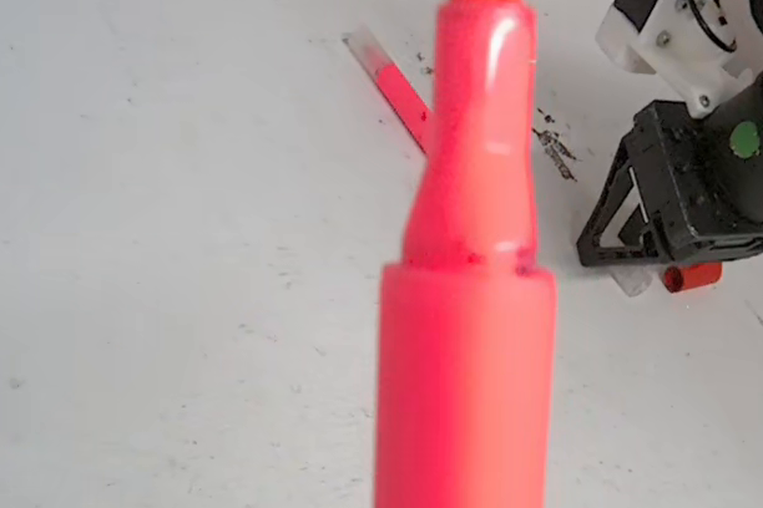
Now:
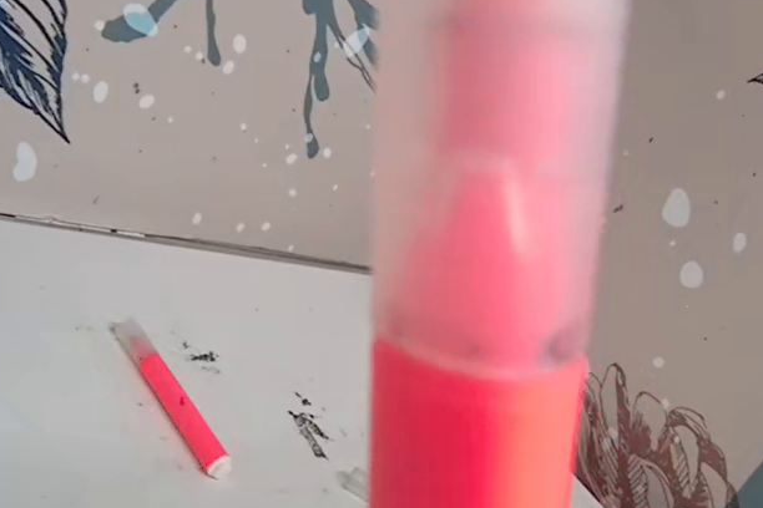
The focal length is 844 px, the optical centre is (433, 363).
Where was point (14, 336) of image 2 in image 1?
[250, 49]
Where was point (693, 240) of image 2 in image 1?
out of view
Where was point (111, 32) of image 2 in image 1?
out of view
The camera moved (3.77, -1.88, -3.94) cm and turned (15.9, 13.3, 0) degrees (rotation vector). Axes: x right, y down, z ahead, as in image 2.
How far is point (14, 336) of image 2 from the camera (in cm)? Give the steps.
Match in image 1: (250, 49)
Lens distortion: small, but non-square pixels can throw off triangulation
Estimated depth: about 51.0 cm
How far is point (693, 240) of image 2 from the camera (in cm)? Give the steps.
Match in image 1: out of view, so can't triangulate
Estimated depth: about 78.4 cm
